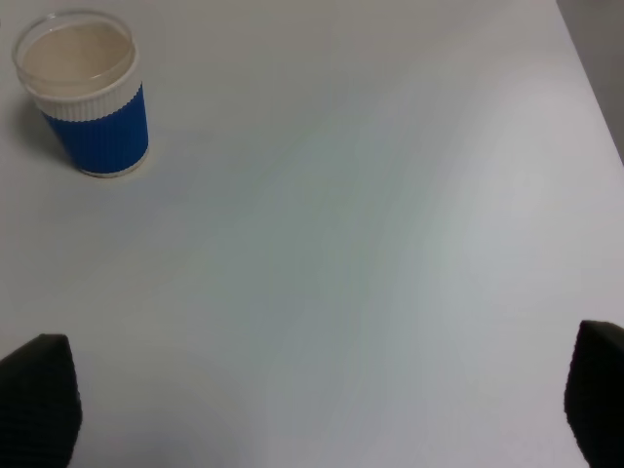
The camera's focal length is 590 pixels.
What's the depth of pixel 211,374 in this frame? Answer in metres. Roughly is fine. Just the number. 0.35
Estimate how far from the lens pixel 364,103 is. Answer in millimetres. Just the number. 494
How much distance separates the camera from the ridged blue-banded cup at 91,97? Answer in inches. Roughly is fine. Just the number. 14
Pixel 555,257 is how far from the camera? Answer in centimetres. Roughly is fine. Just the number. 41
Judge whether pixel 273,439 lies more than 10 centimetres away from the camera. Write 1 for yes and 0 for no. 1
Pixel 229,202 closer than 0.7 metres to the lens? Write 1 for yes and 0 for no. 1
